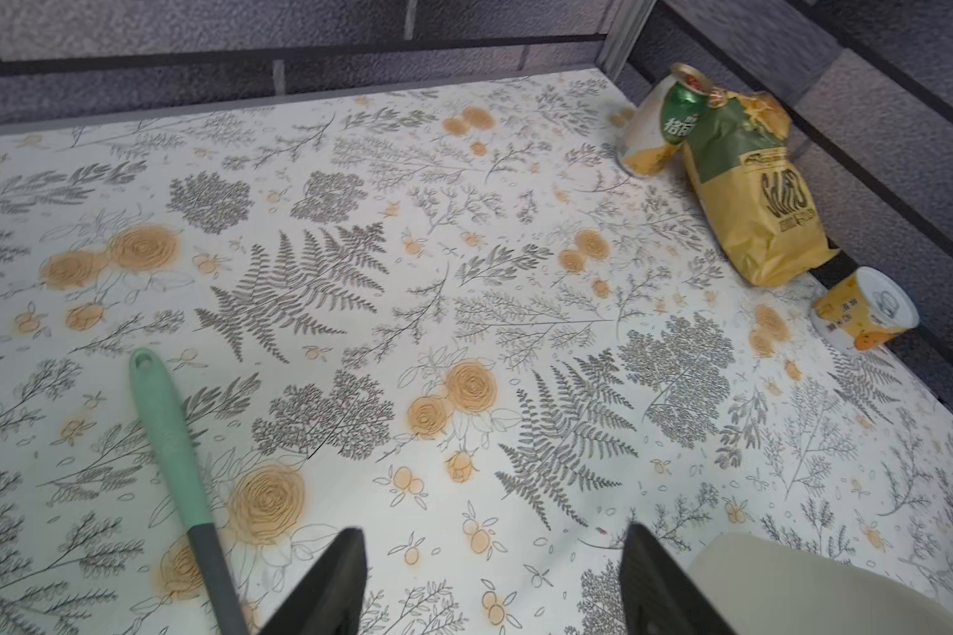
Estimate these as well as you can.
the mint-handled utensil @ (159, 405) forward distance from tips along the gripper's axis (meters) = 0.135
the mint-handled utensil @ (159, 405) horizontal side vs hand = left
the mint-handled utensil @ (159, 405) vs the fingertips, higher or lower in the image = higher
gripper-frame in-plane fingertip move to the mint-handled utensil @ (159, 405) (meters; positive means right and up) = [-0.189, -0.076]
